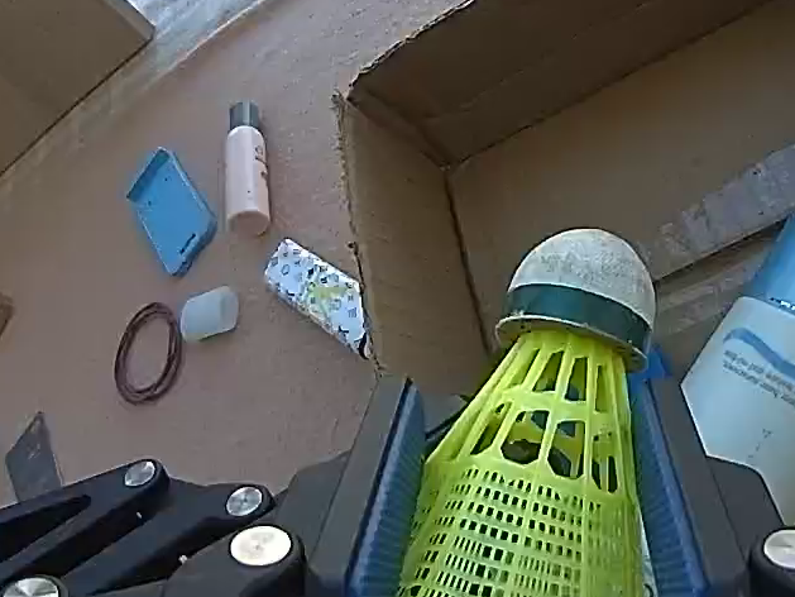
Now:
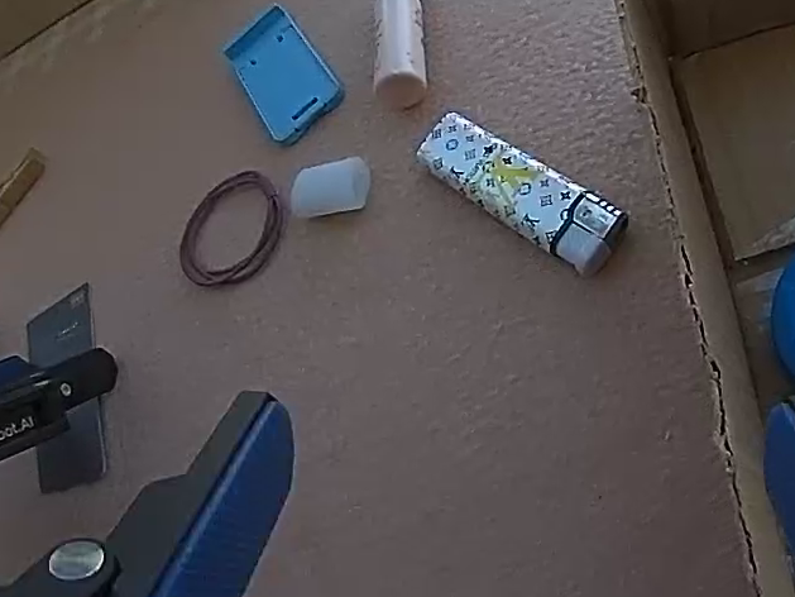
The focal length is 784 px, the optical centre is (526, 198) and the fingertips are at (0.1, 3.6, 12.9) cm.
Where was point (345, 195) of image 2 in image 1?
[217, 321]
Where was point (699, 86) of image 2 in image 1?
[466, 193]
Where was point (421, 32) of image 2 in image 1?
[263, 166]
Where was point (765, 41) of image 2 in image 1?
[531, 135]
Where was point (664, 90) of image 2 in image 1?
[410, 219]
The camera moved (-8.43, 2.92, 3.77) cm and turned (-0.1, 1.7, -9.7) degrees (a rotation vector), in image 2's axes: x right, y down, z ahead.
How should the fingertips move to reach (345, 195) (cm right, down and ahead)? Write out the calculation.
In image 1: (217, 321)
Lens distortion: too large to triangulate
Depth by eye ≈ 27.3 cm
Right of the camera = (x - centre x) · depth / focal length = (345 - 526) · 27.3 / 784 = -6.3 cm
Down from the camera = (y - centre y) · depth / focal length = (195 - 198) · 27.3 / 784 = -0.1 cm
From the fingertips = (right, down, depth) - fingertips = (-6.3, -0.1, 27.3) - (0.1, 3.6, 12.9) = (-6.4, -3.7, 14.4) cm
Is that point where the fingertips would close? no
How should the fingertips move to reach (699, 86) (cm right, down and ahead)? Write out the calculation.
In image 1: (466, 193)
Lens distortion: small
Without the rotation = (466, 193) rotated by (0.1, -1.7, 9.7) degrees = (444, 180)
Parallax in x = 444 - 699 = -255 px
Pixels from centre = 444 - 526 = -82 px
Depth = (focal length · move right - pixels from centre · move ahead) / parallax = (784 · (-8.43) - (-82) · 3.77) / (-255) = (-6609.12 - (-309.14)) / (-255) = -6299.98 / (-255) = 24.7 cm
Right of the camera ≈ 5.6 cm
Down from the camera ≈ -3.6 cm
From the fingertips = (right, down, depth) - fingertips = (5.6, -3.6, 24.7) - (0.1, 3.6, 12.9) = (5.5, -7.2, 11.8) cm
Is that point where the fingertips would close? no
